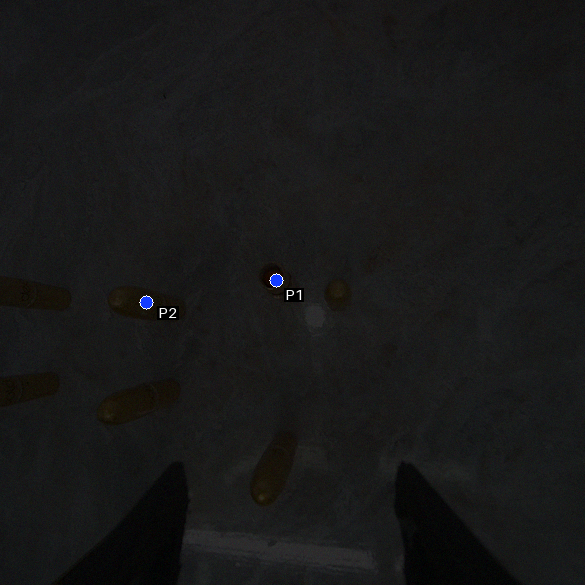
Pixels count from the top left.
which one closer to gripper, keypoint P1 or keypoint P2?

It would be keypoint P1.

